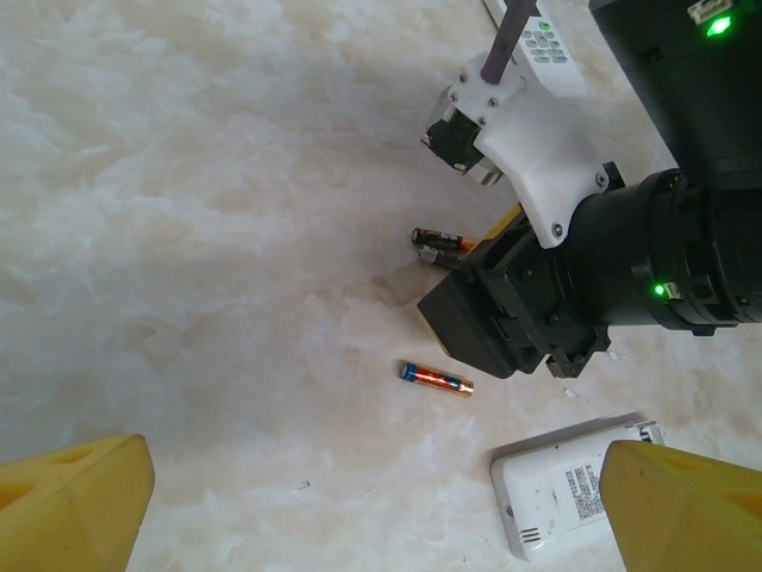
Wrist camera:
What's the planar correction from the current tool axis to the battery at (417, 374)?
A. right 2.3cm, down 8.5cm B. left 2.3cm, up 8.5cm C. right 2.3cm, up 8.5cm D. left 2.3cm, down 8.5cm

A

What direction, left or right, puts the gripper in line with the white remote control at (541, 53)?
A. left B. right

B

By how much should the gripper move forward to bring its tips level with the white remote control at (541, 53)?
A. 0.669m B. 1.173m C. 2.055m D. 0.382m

D

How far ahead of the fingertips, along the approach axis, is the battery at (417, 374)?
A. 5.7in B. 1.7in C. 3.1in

A

